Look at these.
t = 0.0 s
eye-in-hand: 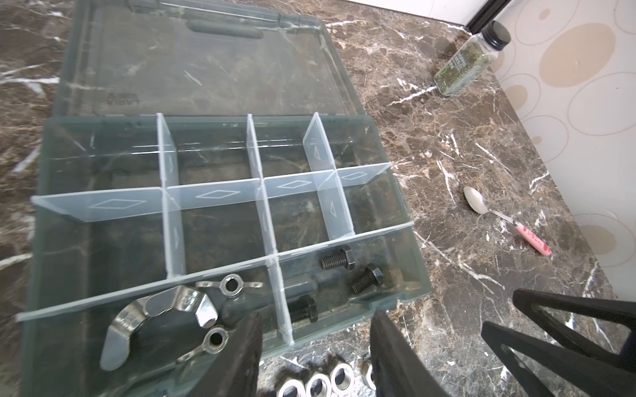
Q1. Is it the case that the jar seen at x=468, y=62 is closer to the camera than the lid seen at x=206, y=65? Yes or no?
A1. no

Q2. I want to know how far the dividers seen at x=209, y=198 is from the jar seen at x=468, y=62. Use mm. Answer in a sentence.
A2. The segment joining the dividers seen at x=209, y=198 and the jar seen at x=468, y=62 has a length of 439 mm.

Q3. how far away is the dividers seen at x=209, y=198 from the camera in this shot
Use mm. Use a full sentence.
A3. The distance between the camera and the dividers seen at x=209, y=198 comes out to 203 mm.

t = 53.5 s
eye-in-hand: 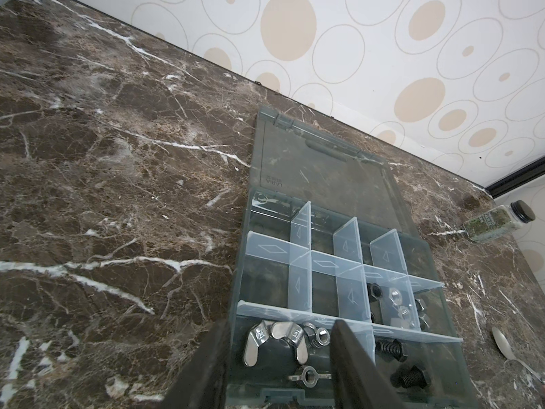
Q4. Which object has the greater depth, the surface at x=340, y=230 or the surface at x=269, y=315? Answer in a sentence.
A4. Given the surface at x=340, y=230 and the surface at x=269, y=315, the farther one from the lens is the surface at x=340, y=230.

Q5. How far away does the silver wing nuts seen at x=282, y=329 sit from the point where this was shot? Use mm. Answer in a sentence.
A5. The camera sees the silver wing nuts seen at x=282, y=329 at a depth of 244 mm.

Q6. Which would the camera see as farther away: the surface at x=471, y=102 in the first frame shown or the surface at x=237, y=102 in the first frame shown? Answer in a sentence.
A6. Checking the surface at x=471, y=102 in the first frame shown against the surface at x=237, y=102 in the first frame shown, the farther from the camera turns out to be the surface at x=471, y=102 in the first frame shown.

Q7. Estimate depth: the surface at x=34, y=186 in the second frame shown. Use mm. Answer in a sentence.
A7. The surface at x=34, y=186 in the second frame shown has a depth from the camera of 241 mm.

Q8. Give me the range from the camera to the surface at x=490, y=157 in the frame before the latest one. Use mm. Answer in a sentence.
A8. Along the camera's viewing axis, the surface at x=490, y=157 in the frame before the latest one is 407 mm out.

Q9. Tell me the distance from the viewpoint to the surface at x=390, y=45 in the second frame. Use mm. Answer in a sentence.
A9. The surface at x=390, y=45 in the second frame lies at roughly 442 mm from the camera.

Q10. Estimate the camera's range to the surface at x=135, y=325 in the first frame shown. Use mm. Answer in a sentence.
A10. From where the picture was taken, the surface at x=135, y=325 in the first frame shown is about 167 mm away.

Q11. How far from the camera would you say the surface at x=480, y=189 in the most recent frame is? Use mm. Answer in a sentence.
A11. By my estimate, the surface at x=480, y=189 in the most recent frame is 648 mm from the camera.

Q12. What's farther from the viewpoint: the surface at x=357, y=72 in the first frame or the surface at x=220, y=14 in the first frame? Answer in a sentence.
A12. Between the surface at x=357, y=72 in the first frame and the surface at x=220, y=14 in the first frame, the one lying at greater depth is the surface at x=357, y=72 in the first frame.

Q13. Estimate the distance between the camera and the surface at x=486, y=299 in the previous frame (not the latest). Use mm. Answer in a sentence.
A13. The camera sees the surface at x=486, y=299 in the previous frame (not the latest) at a depth of 300 mm.

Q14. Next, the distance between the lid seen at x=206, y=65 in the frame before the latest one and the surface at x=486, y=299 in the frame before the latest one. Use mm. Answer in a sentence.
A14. The estimated distance from the surface at x=486, y=299 in the frame before the latest one to the lid seen at x=206, y=65 in the frame before the latest one is 464 mm.

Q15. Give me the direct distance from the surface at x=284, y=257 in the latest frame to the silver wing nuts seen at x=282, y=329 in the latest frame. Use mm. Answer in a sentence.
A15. Measured in 3D, the distance from the surface at x=284, y=257 in the latest frame to the silver wing nuts seen at x=282, y=329 in the latest frame is 75 mm.

